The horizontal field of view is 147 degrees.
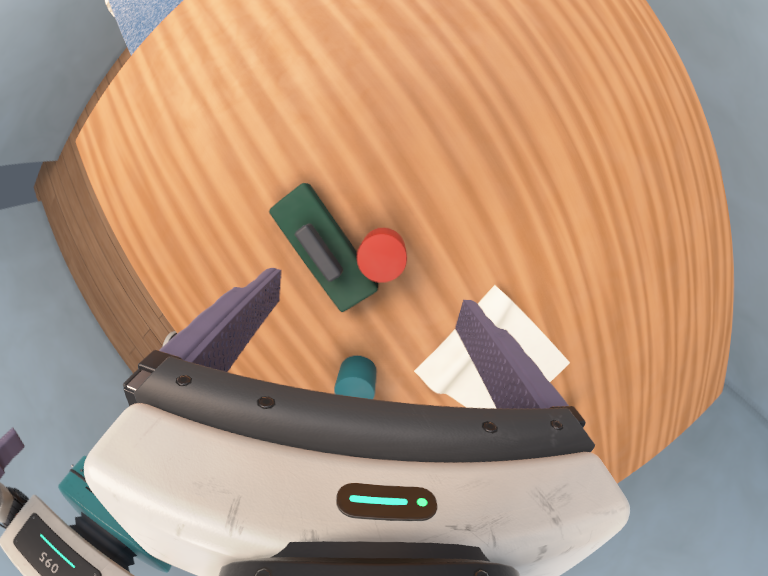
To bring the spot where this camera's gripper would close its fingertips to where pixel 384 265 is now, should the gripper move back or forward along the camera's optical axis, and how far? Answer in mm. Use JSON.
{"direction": "forward", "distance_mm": 95}

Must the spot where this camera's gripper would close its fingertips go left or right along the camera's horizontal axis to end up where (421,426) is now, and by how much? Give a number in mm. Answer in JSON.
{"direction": "right", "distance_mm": 18}

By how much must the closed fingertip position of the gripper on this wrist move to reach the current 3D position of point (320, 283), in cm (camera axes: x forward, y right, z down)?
(13.2, -6.4, -1.4)

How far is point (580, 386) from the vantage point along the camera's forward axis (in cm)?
41.0

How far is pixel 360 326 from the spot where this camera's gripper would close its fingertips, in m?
0.181

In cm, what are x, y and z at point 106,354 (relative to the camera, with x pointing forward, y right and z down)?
(125.8, -171.6, 41.1)

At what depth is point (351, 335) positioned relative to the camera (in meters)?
0.388

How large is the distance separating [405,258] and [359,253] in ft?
0.154

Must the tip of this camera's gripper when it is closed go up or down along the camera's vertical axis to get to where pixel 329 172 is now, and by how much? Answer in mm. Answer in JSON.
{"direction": "up", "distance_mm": 141}

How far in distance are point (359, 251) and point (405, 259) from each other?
0.047 metres

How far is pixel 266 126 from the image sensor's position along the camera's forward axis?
306 millimetres

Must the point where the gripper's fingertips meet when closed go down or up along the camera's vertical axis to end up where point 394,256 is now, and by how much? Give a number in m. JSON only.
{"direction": "up", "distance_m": 0.040}

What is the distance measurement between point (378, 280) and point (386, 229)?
6.0cm

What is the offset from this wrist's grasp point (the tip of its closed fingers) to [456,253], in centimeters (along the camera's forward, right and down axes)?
(14.2, 9.6, -5.0)

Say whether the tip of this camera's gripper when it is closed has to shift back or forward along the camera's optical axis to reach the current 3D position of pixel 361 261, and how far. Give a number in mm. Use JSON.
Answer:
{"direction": "forward", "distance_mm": 96}

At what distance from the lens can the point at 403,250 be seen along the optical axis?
30.0 centimetres

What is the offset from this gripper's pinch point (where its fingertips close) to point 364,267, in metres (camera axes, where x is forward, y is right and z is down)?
(0.098, -0.011, -0.030)

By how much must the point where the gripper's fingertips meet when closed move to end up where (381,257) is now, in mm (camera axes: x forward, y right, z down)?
(92, 6, -39)

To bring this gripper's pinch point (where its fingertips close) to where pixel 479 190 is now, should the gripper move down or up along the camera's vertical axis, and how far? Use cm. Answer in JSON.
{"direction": "up", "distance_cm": 12.2}

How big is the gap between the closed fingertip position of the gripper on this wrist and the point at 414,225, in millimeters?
162
